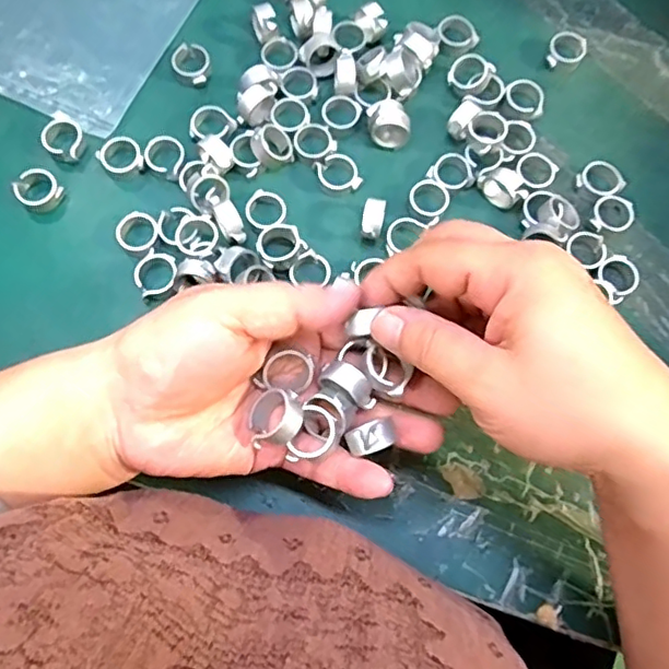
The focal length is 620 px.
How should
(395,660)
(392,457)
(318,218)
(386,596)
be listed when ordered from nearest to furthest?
(395,660) → (386,596) → (392,457) → (318,218)

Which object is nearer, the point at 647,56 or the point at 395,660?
the point at 395,660

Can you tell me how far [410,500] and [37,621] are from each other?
0.571ft

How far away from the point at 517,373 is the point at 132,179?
230mm

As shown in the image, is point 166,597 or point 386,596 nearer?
point 166,597

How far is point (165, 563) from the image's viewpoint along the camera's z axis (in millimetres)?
203

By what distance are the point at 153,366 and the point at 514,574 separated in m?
0.187

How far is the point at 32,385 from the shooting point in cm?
23.0

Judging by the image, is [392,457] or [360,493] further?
[392,457]

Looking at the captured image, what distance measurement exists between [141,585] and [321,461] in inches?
3.35

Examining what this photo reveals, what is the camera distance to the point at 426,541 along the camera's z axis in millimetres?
287

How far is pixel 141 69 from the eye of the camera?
34.6 cm

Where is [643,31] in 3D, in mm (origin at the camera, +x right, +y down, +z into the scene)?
(183, -179, 368)

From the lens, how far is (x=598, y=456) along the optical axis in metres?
0.196

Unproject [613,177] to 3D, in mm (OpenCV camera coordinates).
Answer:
(149, -84, 331)

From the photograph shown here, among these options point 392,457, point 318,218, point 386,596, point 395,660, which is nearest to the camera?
point 395,660

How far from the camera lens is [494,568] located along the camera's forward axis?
285mm

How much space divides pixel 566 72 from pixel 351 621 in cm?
31.6

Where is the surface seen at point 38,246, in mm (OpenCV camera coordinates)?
(-153, -46, 322)

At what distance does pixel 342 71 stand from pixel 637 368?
0.226m

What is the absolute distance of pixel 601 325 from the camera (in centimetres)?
19.8

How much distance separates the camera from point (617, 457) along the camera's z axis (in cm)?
19.4

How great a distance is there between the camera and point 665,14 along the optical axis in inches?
14.64
